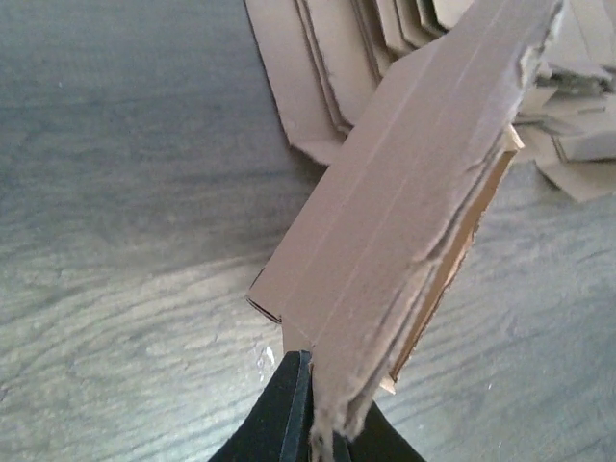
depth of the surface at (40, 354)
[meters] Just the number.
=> 0.231
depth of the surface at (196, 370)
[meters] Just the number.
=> 0.261
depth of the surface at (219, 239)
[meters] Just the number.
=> 0.288
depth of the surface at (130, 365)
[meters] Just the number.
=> 0.247
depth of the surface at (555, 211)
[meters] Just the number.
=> 0.437
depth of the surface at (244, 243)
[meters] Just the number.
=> 0.295
